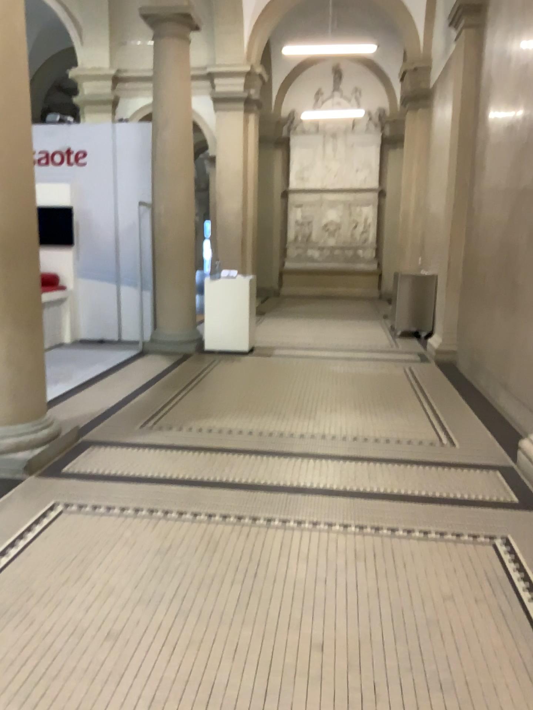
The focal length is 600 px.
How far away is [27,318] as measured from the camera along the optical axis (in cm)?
378

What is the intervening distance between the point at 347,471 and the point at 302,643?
1.76m

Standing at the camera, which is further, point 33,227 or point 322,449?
point 322,449

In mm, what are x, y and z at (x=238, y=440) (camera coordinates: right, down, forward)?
(-198, 698, 4430)

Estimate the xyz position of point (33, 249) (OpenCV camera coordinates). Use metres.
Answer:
(-1.47, -0.62, 3.77)

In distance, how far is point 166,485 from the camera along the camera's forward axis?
3609 mm

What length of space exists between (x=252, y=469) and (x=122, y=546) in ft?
4.00

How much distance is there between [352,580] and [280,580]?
32 cm

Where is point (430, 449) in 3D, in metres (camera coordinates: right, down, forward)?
(1.17, 0.73, 4.25)

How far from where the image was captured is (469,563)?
108 inches

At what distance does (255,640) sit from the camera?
2199mm

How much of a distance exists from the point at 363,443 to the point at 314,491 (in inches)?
36.6

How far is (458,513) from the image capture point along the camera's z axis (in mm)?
3279

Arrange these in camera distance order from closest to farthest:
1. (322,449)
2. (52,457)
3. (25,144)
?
(25,144) < (52,457) < (322,449)

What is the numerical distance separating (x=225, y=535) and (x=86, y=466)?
1306 millimetres

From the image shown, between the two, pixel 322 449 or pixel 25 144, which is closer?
pixel 25 144

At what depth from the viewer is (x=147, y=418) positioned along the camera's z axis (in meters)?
4.88

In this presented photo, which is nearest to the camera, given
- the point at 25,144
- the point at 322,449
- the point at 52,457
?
the point at 25,144

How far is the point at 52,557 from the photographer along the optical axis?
2750 millimetres

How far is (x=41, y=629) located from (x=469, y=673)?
5.10 feet

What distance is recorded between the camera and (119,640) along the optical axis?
2186 millimetres

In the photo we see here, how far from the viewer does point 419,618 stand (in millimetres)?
2354
